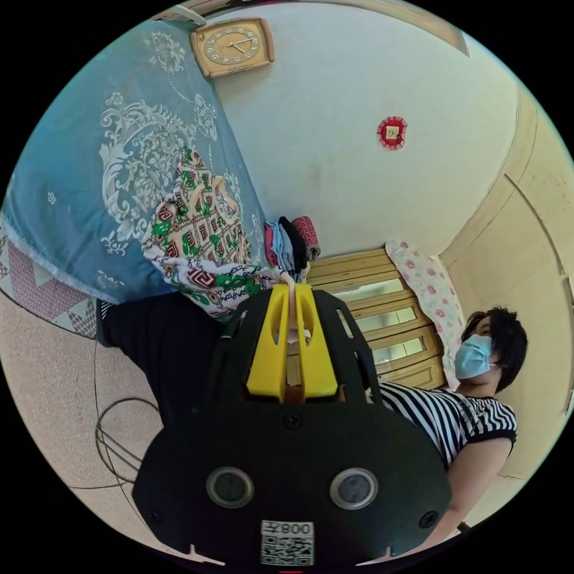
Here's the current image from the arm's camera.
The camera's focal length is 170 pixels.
**Question:** the camera and the point at (372, 200) less than 0.65 m apart? Reply YES or NO.
**Answer:** NO

**Question:** the camera and the point at (406, 342) less than 3.7 m apart? Reply YES or NO.
**Answer:** YES

**Question:** the camera and the point at (244, 173) less than 0.7 m apart? Reply YES or NO.
**Answer:** NO

